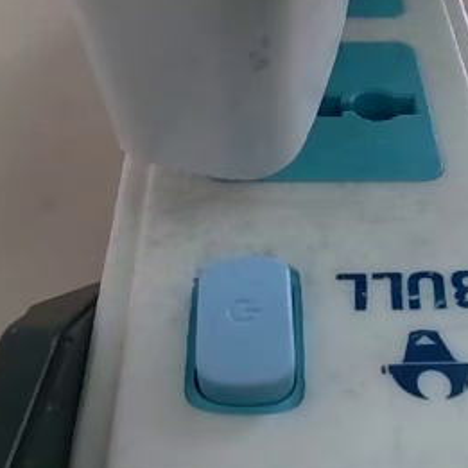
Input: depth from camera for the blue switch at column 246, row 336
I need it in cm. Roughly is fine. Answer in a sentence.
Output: In this image, the depth of the blue switch at column 246, row 336 is roughly 8 centimeters.
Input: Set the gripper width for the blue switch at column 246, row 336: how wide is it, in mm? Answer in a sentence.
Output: Edge to edge, the blue switch at column 246, row 336 spans 12 millimeters.
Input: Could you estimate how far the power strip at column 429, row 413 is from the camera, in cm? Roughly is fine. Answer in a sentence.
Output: The estimated depth of the power strip at column 429, row 413 from the camera is 8 centimeters.
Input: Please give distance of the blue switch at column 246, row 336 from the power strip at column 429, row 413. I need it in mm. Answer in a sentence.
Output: The distance of the blue switch at column 246, row 336 from the power strip at column 429, row 413 is about 21 millimeters.
